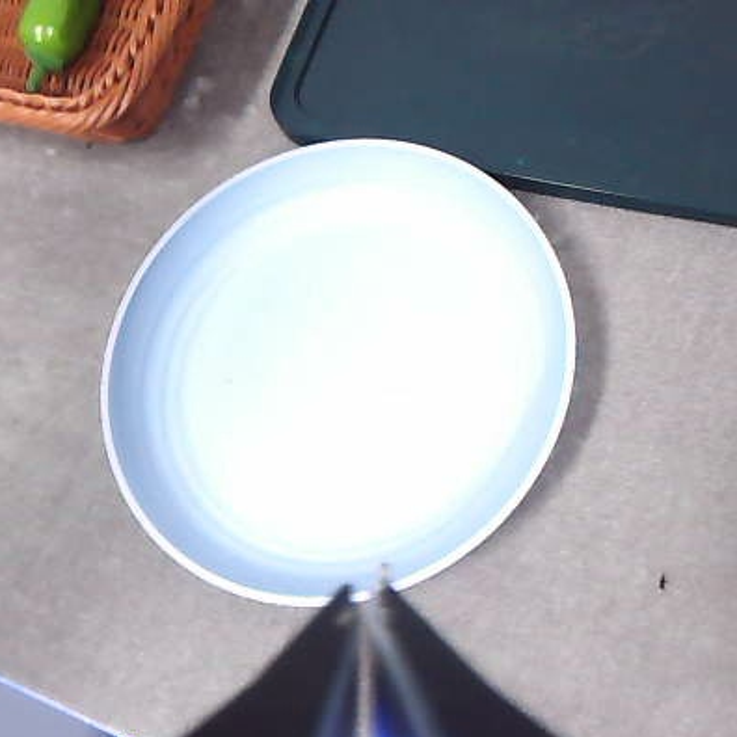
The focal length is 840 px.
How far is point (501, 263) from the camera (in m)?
0.35
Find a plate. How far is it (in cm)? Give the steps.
Pixel: (341, 354)
Edge pixels: (103, 416), (571, 325)
Apparent size = sqrt((571 - 103)^2 + (416 - 325)^2) = 477 px
Physical size: about 19.7 cm
Depth = focal length * physical size / apparent size = 840 * 19.7 / 477 = 34.7 cm
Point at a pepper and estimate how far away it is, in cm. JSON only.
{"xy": [56, 28], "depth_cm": 40.4}
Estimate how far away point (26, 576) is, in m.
0.38
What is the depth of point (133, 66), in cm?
35.5
